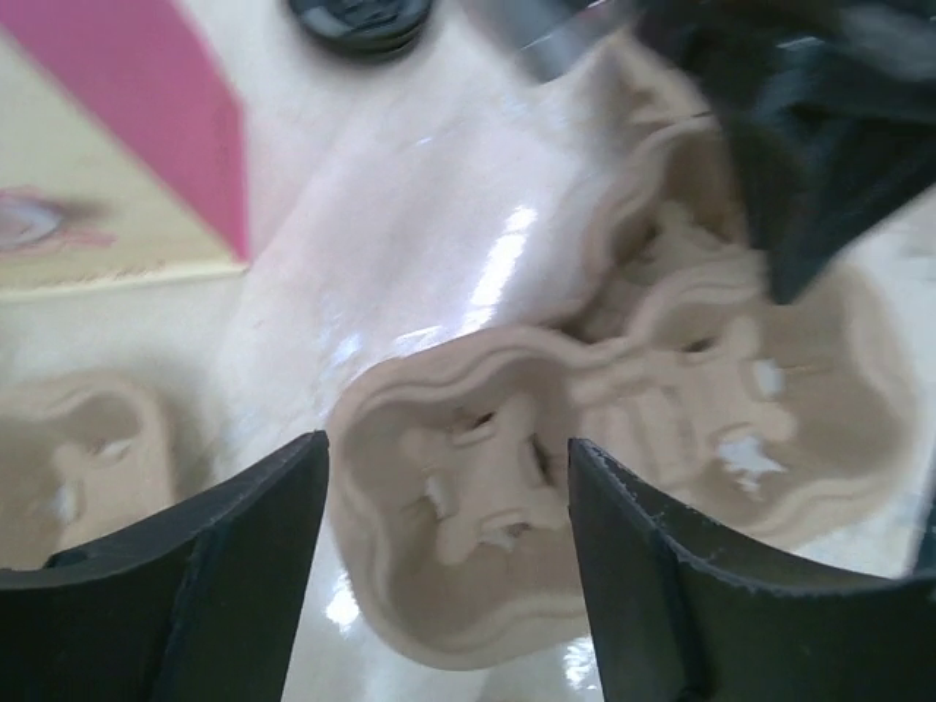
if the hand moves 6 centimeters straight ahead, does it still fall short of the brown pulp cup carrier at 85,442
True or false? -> true
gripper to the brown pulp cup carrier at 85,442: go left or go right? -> left
